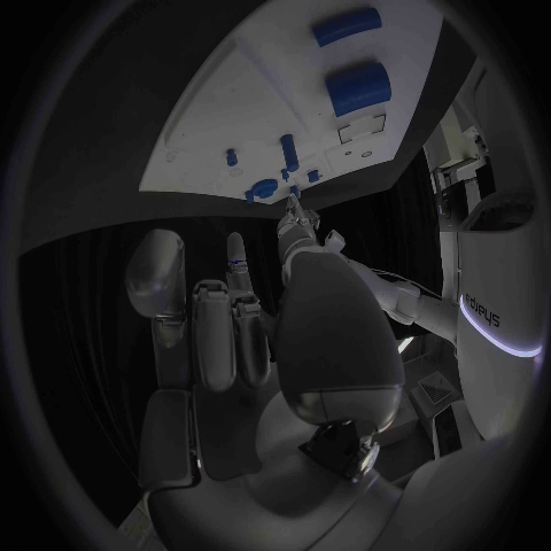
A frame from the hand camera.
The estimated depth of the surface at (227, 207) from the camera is 16.9in.
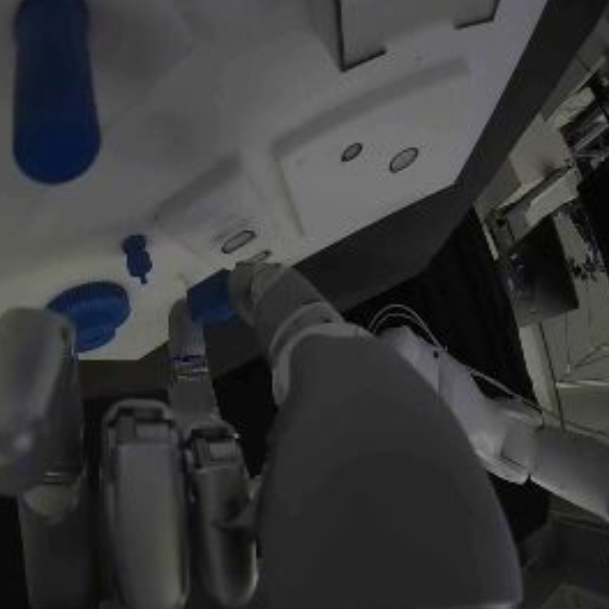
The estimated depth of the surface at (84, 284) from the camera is 6.4in.
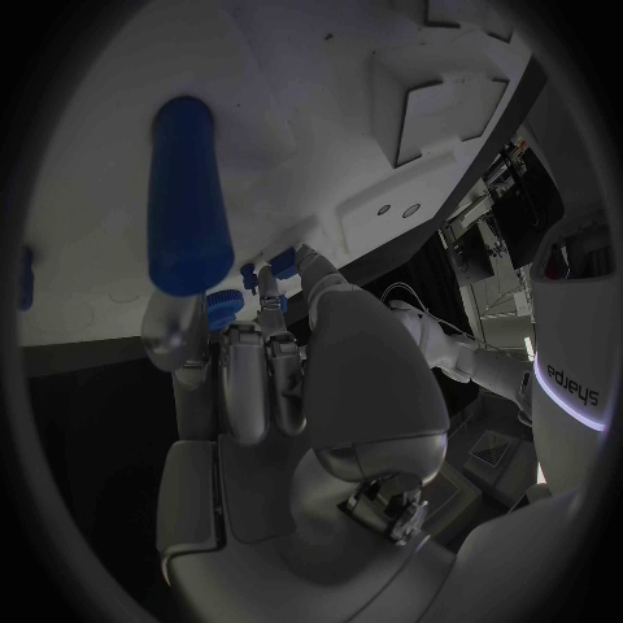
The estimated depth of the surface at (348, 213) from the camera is 4.9in.
